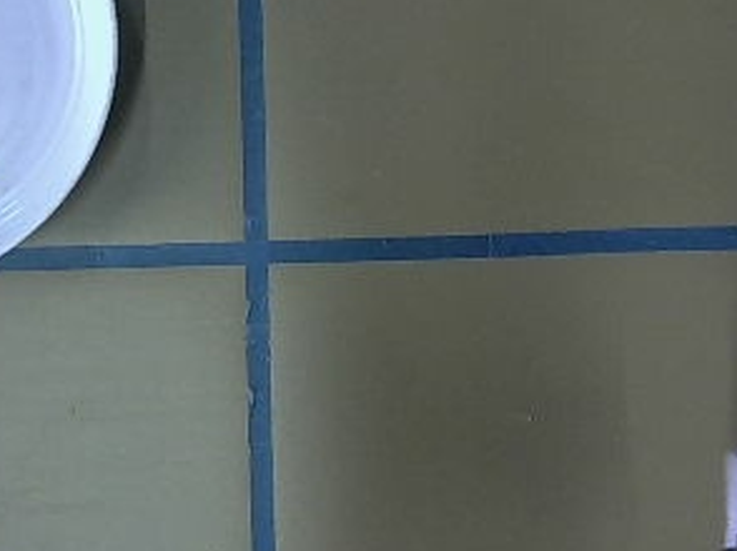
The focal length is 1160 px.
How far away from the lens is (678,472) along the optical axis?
0.501 metres

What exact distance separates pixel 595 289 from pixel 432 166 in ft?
0.278

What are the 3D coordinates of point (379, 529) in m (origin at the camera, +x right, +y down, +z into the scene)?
(0.004, 0.106, 0.499)

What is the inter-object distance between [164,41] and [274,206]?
8.3 centimetres

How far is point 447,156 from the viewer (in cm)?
48.3

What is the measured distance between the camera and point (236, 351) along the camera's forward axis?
1.602 feet

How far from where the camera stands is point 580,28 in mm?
479

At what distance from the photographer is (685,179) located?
48.8 centimetres

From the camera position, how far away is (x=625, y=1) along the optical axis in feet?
1.571

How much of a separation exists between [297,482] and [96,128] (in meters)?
0.170

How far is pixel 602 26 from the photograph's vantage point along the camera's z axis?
480mm

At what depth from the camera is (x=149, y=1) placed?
0.471 metres

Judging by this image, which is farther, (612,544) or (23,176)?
(612,544)

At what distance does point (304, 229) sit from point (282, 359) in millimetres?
56

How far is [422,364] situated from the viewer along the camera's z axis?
49.2 centimetres

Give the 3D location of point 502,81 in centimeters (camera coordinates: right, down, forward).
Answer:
(5.6, -8.1, 48.0)

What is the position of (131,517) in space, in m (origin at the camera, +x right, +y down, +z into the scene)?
(-0.100, 0.102, 0.494)

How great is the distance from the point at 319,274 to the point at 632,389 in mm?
139

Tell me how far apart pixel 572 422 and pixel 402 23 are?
0.593 feet
